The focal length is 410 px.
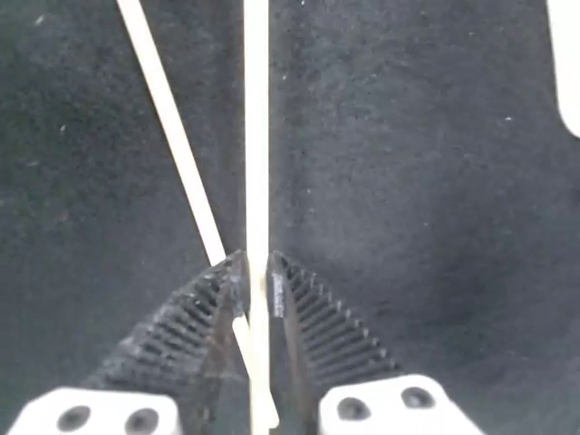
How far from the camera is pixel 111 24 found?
0.425 ft

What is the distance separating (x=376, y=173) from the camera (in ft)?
0.487

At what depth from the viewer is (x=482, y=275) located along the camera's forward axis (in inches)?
6.34

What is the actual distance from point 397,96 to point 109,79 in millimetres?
97

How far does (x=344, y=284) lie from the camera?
0.156 meters

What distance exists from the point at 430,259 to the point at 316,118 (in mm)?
69

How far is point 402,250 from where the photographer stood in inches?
6.13

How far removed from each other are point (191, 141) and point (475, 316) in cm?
12.8

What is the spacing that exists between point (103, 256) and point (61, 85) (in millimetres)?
58

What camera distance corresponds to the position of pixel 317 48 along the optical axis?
13.7cm

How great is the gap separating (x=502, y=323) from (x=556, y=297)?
2.4 cm

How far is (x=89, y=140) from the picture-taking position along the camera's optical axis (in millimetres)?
136

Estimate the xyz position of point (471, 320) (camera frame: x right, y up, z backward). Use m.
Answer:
(0.070, -0.041, -0.165)

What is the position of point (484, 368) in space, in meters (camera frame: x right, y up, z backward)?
(0.077, -0.062, -0.170)

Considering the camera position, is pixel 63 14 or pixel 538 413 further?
pixel 538 413

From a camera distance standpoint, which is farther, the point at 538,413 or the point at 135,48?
the point at 538,413

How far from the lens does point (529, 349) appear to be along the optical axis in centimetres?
17.0

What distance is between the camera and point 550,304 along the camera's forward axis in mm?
167

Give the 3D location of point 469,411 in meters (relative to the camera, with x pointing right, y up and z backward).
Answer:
(0.073, -0.082, -0.174)

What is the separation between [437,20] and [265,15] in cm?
5.8
